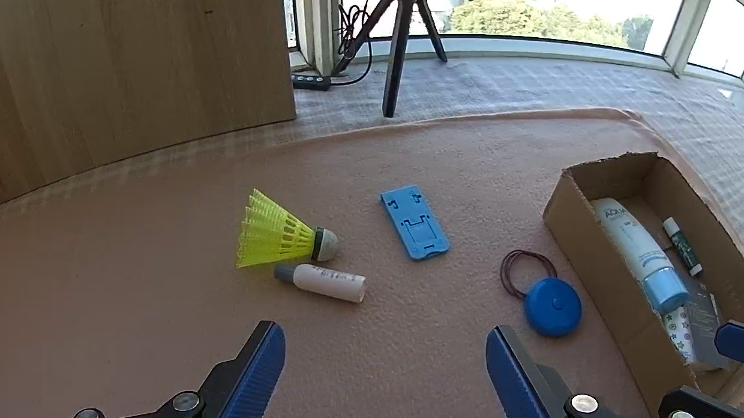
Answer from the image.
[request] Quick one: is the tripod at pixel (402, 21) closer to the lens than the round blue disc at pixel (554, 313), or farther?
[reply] farther
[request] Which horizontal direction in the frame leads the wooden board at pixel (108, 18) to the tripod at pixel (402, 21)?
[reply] right
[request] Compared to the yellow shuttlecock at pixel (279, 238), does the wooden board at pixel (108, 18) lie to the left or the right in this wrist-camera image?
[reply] left
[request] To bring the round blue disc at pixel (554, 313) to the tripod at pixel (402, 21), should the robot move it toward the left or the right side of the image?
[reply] left
